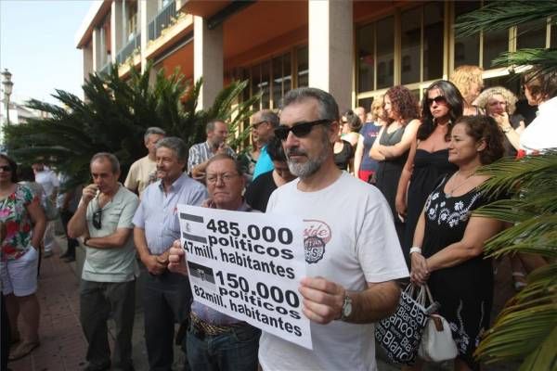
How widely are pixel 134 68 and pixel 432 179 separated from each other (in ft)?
20.8

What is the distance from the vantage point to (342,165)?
474cm

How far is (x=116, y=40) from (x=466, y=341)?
26452mm

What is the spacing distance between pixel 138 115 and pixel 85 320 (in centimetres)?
426

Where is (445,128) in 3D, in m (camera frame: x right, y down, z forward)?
(1.31, -0.45, 3.30)

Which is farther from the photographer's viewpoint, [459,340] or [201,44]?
[201,44]

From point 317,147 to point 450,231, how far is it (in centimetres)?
131

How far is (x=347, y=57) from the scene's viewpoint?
7.76 metres

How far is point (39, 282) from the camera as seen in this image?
6996 mm

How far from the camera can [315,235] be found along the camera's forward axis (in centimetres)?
163

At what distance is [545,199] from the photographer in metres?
1.17

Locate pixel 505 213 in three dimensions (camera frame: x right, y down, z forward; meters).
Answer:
(0.74, 0.09, 1.38)

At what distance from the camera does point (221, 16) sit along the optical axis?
11.5m

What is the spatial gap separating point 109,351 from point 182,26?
11.9 metres

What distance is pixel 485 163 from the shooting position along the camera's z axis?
2689 millimetres

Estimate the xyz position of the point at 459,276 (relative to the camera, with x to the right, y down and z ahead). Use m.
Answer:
(1.09, 0.55, 2.54)

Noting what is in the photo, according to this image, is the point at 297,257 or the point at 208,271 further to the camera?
the point at 208,271

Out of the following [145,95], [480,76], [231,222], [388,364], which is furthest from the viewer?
[145,95]

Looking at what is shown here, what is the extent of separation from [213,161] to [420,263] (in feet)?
4.73

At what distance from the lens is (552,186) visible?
1257 mm

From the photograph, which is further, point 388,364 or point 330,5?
point 330,5

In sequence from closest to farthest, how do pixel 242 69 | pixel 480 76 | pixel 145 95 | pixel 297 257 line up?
pixel 297 257, pixel 480 76, pixel 145 95, pixel 242 69

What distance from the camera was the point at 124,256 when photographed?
3.74 metres
